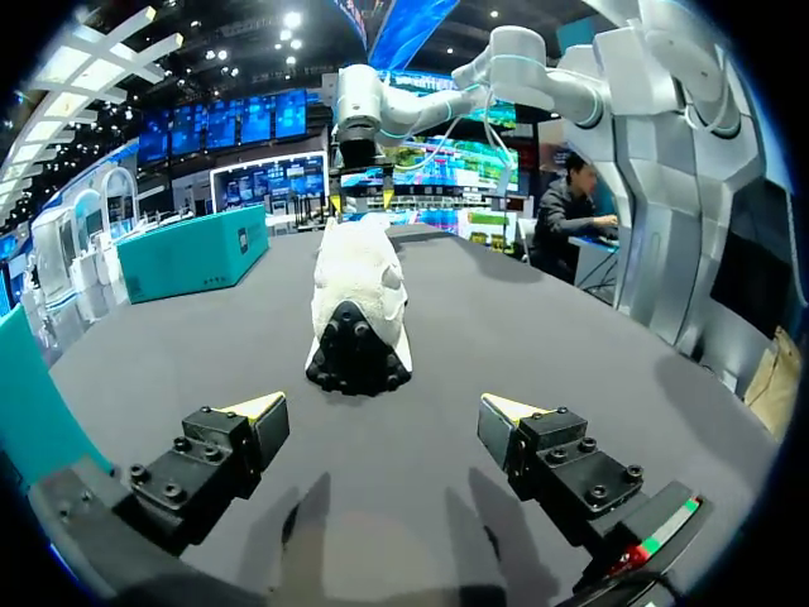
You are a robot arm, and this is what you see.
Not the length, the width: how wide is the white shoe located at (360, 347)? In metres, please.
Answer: 0.069 m.
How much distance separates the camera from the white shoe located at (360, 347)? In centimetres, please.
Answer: 18.2 cm.
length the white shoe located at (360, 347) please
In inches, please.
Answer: 5.2 in.
